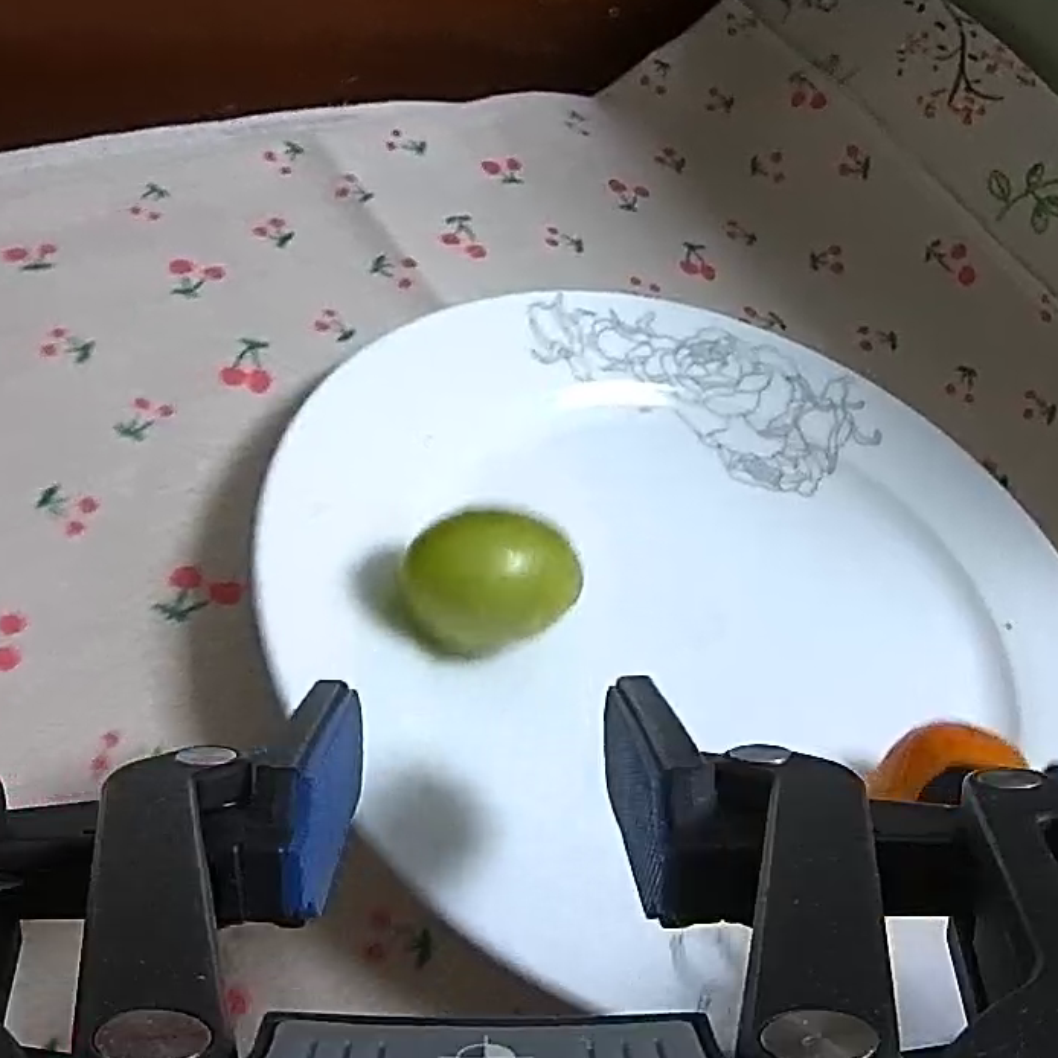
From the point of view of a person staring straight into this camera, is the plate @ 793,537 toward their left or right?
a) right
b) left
b) left
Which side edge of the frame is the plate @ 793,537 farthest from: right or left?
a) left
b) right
a) left
